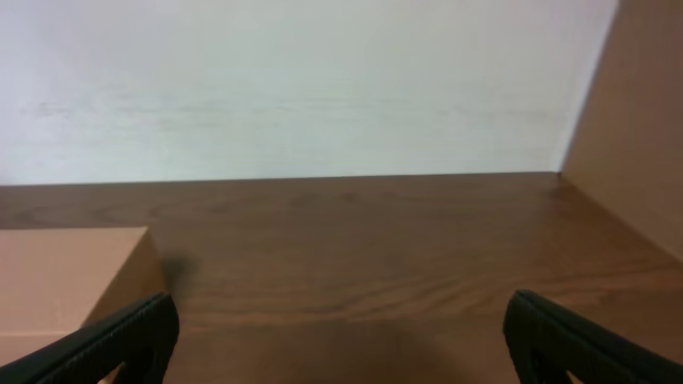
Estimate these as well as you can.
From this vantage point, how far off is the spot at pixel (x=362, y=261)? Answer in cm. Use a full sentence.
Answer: The distance from the camera to the spot at pixel (x=362, y=261) is 48.4 centimeters.
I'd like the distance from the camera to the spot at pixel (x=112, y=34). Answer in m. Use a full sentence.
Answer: Looking through the camera, the spot at pixel (x=112, y=34) is about 0.538 meters away.
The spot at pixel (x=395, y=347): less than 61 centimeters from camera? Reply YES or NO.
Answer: YES
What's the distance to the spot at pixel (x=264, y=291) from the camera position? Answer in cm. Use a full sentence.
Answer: In camera coordinates, the spot at pixel (x=264, y=291) has a depth of 43.2 centimeters.
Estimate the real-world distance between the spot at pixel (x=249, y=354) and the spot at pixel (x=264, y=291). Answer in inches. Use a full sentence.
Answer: A straight line from the spot at pixel (x=249, y=354) to the spot at pixel (x=264, y=291) would be 3.4 inches long.
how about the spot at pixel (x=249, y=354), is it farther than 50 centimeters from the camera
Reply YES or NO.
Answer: NO
